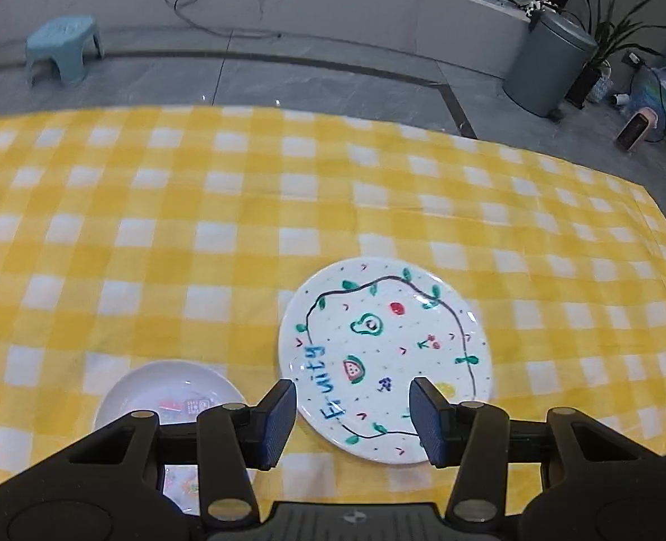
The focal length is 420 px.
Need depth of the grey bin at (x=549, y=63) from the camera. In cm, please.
Roughly 129.4 cm from the viewpoint.
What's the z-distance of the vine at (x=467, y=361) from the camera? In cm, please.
I'd estimate 27.4 cm.
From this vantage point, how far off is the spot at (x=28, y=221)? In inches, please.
Roughly 10.6 in.
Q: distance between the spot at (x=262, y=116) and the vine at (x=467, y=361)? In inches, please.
Just about 11.5 in.
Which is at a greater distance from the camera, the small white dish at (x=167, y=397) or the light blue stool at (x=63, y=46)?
The farther one is the light blue stool.
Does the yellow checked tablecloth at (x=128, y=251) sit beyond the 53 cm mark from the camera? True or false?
False
